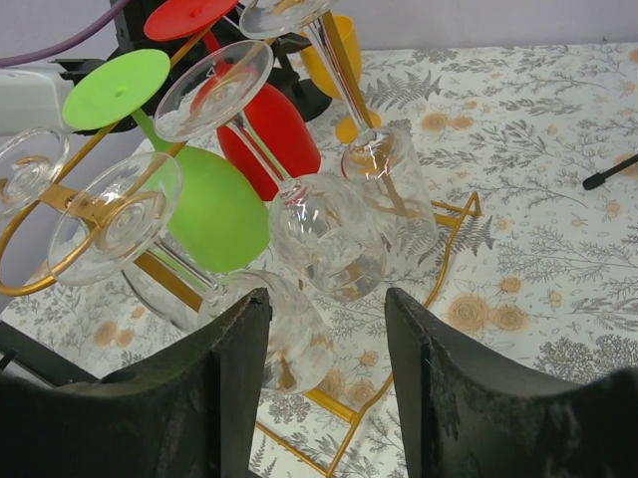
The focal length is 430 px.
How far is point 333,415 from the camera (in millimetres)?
447

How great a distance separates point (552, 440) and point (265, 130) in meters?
0.34

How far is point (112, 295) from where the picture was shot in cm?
67.2

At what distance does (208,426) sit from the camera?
0.08 m

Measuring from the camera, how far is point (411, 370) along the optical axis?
10.2 centimetres

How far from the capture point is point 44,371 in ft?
2.07

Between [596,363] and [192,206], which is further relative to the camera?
[596,363]

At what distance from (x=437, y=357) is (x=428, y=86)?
2.253 ft

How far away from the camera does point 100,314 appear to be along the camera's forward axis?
2.158 ft

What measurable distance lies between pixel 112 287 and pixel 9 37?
0.46 meters

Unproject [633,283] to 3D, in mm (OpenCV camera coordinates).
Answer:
(313, 44, 417)

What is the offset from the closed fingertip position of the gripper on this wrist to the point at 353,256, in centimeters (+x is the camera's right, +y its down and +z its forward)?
(2.0, -0.9, 13.5)

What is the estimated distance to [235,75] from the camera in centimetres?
21.3

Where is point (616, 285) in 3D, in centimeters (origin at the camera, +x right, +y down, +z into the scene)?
(29.9, 4.7, 42.1)

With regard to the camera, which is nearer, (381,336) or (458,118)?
(381,336)

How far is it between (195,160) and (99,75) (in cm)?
8.3

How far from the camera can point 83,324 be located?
0.66 m

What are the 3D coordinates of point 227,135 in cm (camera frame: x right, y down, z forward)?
(-7.7, -8.8, 36.9)

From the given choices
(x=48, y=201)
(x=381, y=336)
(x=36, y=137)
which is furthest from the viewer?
(x=381, y=336)

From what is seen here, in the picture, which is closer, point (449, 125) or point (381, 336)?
point (381, 336)

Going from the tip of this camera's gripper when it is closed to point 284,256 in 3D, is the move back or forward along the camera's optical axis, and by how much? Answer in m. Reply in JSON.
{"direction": "forward", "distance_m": 0.140}

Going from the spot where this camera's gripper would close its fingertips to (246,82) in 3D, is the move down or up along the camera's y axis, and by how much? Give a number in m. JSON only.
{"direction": "up", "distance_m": 0.093}

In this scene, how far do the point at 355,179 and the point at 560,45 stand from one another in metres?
0.53

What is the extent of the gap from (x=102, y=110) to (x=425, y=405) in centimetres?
26.1

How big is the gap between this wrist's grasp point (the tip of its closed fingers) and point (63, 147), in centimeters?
19.0

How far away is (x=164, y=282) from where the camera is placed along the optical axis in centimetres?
27.4

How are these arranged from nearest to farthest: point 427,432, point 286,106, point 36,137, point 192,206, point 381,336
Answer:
1. point 427,432
2. point 36,137
3. point 192,206
4. point 286,106
5. point 381,336
